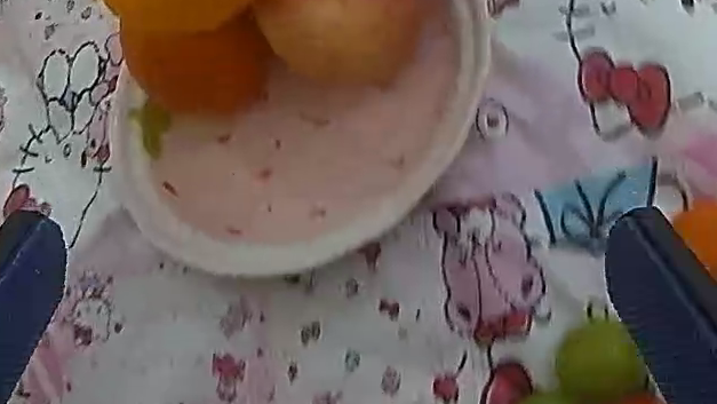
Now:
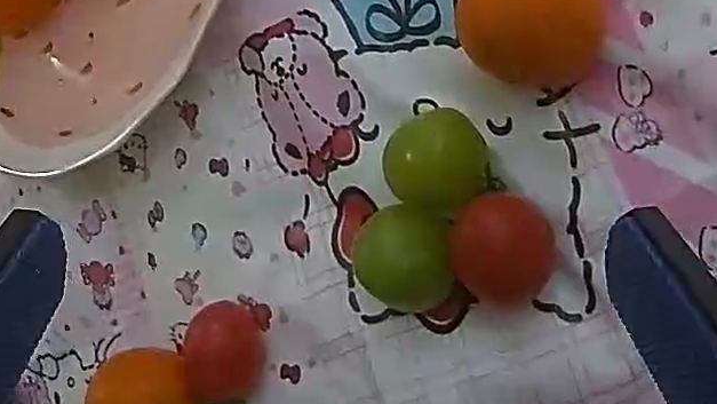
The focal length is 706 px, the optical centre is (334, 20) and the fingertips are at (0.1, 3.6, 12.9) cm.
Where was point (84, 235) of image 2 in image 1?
[225, 328]
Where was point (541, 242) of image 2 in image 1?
out of view
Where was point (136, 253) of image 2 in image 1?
[276, 359]
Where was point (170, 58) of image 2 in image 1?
[367, 199]
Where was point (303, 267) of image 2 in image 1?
out of view
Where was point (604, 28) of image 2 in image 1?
out of view
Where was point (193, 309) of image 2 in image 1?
out of view
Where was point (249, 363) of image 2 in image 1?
out of view
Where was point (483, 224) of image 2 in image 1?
out of view
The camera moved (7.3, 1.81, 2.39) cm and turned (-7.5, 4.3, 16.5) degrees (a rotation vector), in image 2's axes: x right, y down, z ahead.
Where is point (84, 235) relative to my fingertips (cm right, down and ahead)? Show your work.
Match in image 1: (225, 328)
Lens distortion: too large to triangulate
Depth ≈ 28.4 cm
Right of the camera ≈ -10.9 cm
Down from the camera ≈ 9.4 cm
From the fingertips = (right, down, depth) − fingertips = (-10.9, 9.4, 28.4) − (0.1, 3.6, 12.9) = (-11.0, 5.8, 15.5) cm
If I closed now, would that point be between the fingertips? no
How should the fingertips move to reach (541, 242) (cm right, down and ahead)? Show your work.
Match in image 1: out of view, so can't triangulate
Depth ≈ 18.4 cm
Right of the camera ≈ 5.8 cm
Down from the camera ≈ 6.2 cm
From the fingertips = (right, down, depth) − fingertips = (5.8, 6.2, 18.4) − (0.1, 3.6, 12.9) = (5.7, 2.6, 5.5) cm
If I closed now, would that point be between the fingertips? no
